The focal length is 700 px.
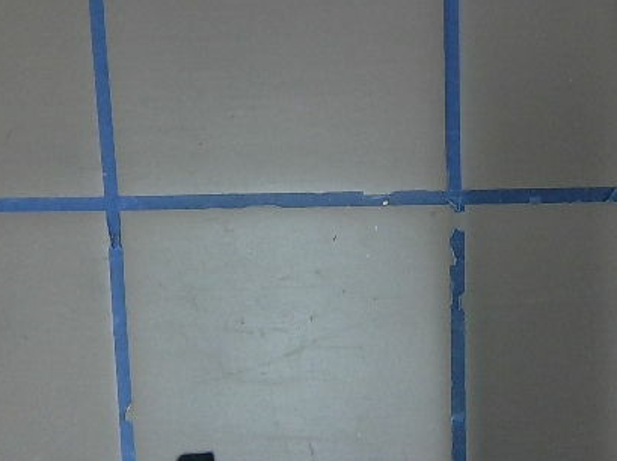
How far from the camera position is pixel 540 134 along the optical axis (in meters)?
0.451

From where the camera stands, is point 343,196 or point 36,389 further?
point 36,389

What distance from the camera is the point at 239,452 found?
515 millimetres

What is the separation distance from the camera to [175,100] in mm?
485

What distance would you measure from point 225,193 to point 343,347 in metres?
0.135

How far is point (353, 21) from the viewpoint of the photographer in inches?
18.09

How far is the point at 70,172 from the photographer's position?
0.504m

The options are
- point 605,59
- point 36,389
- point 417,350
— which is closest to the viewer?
point 605,59

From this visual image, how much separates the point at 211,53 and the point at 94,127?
0.320 feet

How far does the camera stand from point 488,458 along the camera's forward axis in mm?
488

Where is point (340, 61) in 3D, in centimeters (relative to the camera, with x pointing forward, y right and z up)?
(46.5, 2.1, 11.3)

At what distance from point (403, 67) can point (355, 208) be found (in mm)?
100

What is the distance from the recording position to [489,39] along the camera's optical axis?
0.448m

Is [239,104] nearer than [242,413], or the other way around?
[239,104]

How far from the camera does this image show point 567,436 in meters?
0.477

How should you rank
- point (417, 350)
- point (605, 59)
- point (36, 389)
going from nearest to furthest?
point (605, 59) < point (417, 350) < point (36, 389)

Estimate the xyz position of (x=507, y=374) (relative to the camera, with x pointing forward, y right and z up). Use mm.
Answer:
(477, 138, -100)

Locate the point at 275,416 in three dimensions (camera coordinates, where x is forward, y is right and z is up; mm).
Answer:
(507, -23, -133)

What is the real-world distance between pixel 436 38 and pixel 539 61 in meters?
0.069

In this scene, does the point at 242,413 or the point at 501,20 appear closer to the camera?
the point at 501,20

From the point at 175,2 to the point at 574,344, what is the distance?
35.6 centimetres

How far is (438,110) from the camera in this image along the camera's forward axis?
0.459m

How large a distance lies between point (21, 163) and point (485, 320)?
1.118 feet
